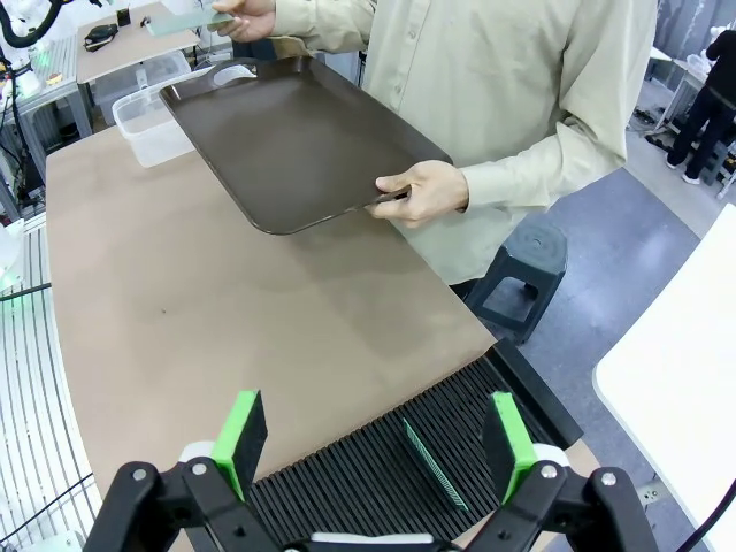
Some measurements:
Question: Depth estimate for the spot at (121, 143), please. A rough figure will do.
Answer: 807 millimetres

Question: Depth to the spot at (677, 389), please. A rough figure will do.
Answer: 569 millimetres

Question: Judging from the image, how far is the spot at (349, 361) from the spot at (528, 304)? A rough figure will do.
Answer: 1338 millimetres

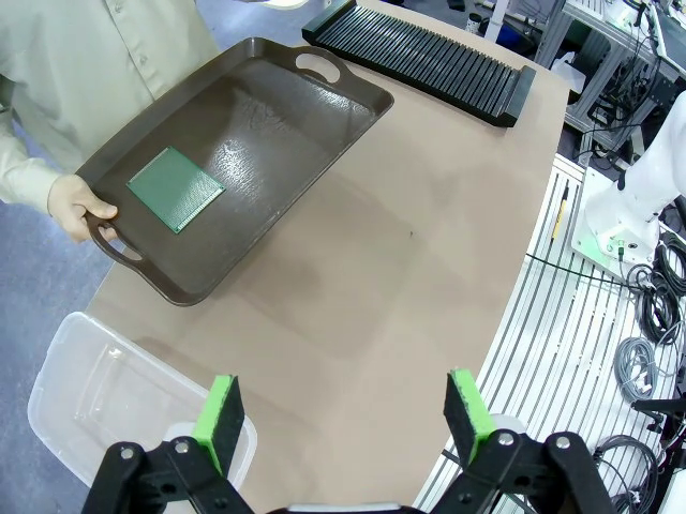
Question: Depth estimate for the spot at (35, 200), please. A rough figure will do.
Answer: 399 millimetres

Question: Depth to the spot at (269, 17), please. A rough figure will do.
Answer: 2055 millimetres

Question: Judging from the image, how far is the spot at (352, 298) from the spot at (269, 17)? A rough figure will do.
Answer: 2225 millimetres

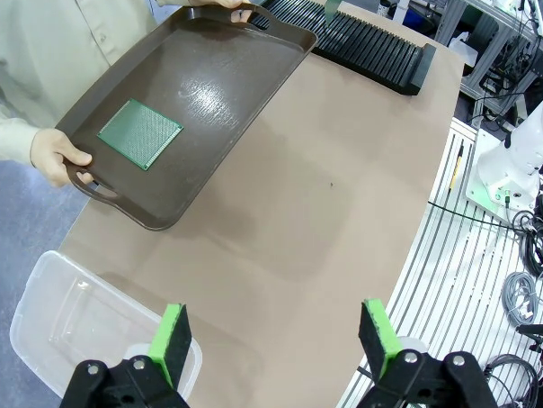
Question: Depth estimate for the spot at (313, 86), please. A rough figure will do.
Answer: 682 millimetres

Question: Depth to the spot at (499, 223), please. A rough figure will do.
Answer: 714 millimetres

Question: Judging from the image, how far is the spot at (262, 308) from the spot at (499, 223)? A rough figure will do.
Answer: 661 millimetres

